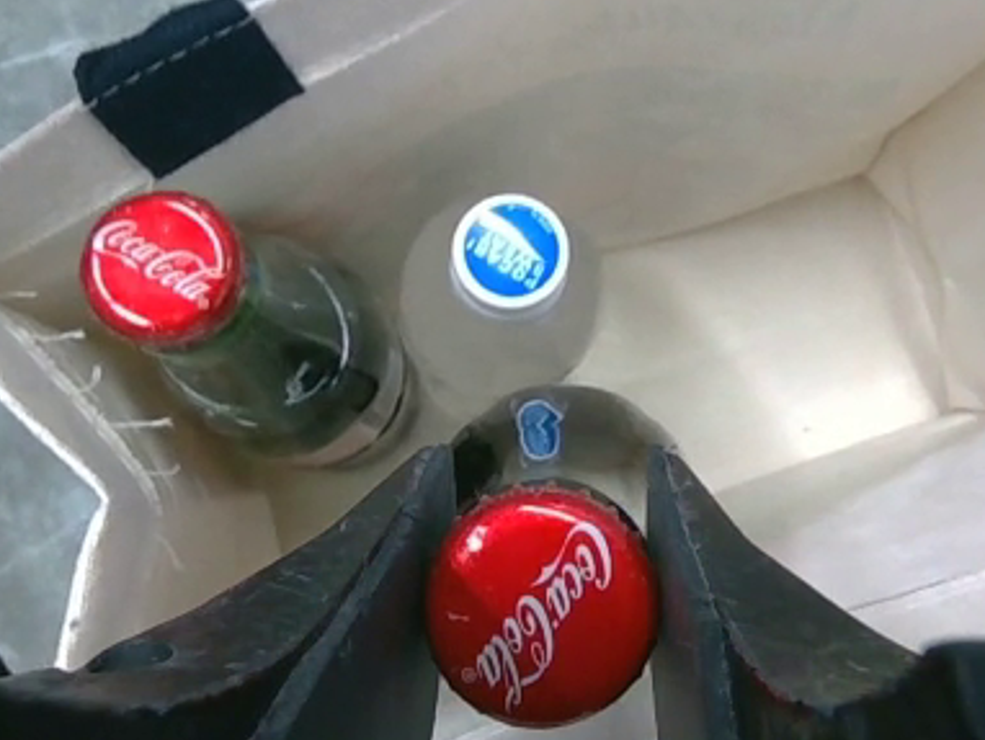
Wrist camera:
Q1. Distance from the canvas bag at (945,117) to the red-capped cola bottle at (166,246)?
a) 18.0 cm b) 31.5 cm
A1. b) 31.5 cm

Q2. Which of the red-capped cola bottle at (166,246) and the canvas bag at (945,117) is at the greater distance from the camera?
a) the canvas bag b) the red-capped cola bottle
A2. a) the canvas bag

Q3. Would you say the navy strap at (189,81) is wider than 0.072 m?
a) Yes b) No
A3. b) No

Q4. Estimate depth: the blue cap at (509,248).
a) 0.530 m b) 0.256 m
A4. b) 0.256 m

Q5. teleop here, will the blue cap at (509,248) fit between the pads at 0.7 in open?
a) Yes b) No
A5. b) No

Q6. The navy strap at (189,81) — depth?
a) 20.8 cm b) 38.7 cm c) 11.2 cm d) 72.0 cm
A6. a) 20.8 cm

